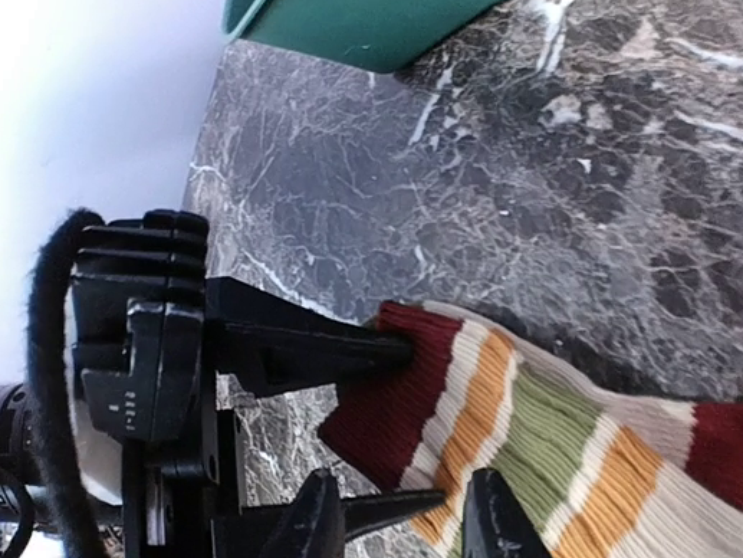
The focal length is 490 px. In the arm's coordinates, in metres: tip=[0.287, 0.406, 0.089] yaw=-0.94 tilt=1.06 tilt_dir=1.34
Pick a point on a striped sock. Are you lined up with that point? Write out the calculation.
Striped sock: pixel (651, 496)
Going straight down, the gripper lands at: (587, 453)
Error right in the image ≈ 0.021 m
Error up in the image ≈ -0.009 m
Image right, in the arm's axes = (cos(yaw), sin(yaw)) = (cos(-0.94), sin(-0.94)) = (0.590, -0.808)
Image up, in the arm's axes = (-sin(yaw), cos(yaw)) = (0.808, 0.590)
Move = error right × image right + error up × image up = 0.021 × (0.590, -0.808) + (-0.009) × (0.808, 0.590) = (0.005, -0.022) m
Goal = tip + move = (0.287, 0.406) + (0.005, -0.022) = (0.292, 0.384) m
Distance to move = √(0.005² + (-0.022)²) = 0.023 m
Lined up (within 0.02 m)? 0.023 ≥ 0.02, so no
